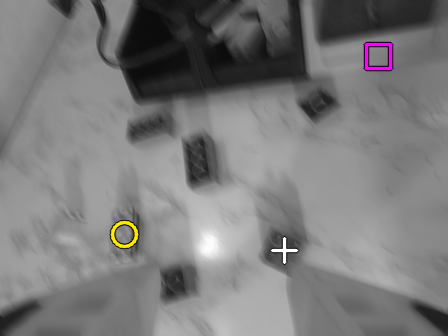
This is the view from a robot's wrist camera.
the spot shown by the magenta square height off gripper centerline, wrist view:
6 centimeters up
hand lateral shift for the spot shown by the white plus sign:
5 centimeters to the right
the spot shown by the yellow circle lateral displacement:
12 centimeters to the left
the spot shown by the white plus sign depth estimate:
24 centimeters
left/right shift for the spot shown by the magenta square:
14 centimeters to the right
